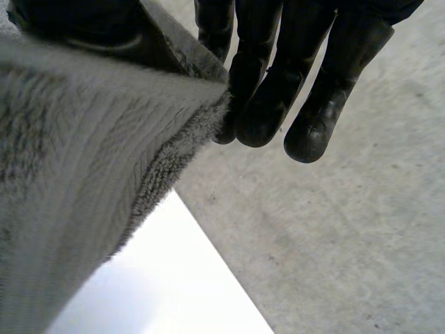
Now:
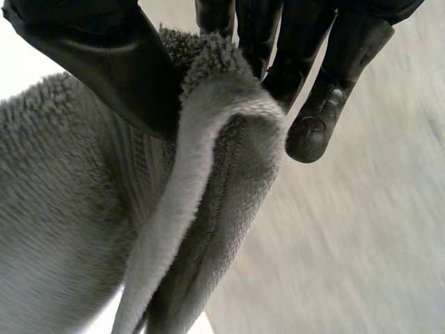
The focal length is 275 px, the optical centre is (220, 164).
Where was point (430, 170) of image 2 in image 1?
[431, 140]
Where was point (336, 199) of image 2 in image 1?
[351, 187]
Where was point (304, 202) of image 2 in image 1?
[323, 196]
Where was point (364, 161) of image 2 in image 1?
[367, 147]
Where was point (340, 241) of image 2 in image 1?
[365, 225]
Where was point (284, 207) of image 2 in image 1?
[306, 205]
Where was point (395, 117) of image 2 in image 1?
[384, 101]
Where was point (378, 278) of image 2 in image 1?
[412, 252]
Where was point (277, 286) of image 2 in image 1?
[319, 278]
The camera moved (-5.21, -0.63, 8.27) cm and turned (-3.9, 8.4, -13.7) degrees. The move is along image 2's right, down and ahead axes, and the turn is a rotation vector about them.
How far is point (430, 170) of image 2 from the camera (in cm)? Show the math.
Match in image 1: (431, 140)
Lens distortion: small
Corrected for the turn = (431, 140) rotated by (3.9, -8.4, 13.7) degrees = (375, 166)
Disparity in x = 375 − 430 = -55 px
Pixels from centre = 375 − 220 = 155 px
Depth = (focal length × move right − pixels from centre × move ahead) ÷ disparity = (275 × (-5.21) − 155 × 8.27) ÷ (-55) = (-1432.75 − 1281.85) ÷ (-55) = -2714.6 ÷ (-55) = 49.4 cm
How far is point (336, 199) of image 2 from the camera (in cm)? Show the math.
Match in image 1: (351, 187)
Lens distortion: small
Corrected for the turn = (351, 187) rotated by (3.9, -8.4, 13.7) degrees = (298, 192)
Disparity in x = 298 − 336 = -38 px
Pixels from centre = 298 − 220 = 78 px
Depth = (focal length × move right − pixels from centre × move ahead) ÷ disparity = (275 × (-5.21) − 78 × 8.27) ÷ (-38) = (-1432.75 − 645.06) ÷ (-38) = -2077.81 ÷ (-38) = 54.7 cm
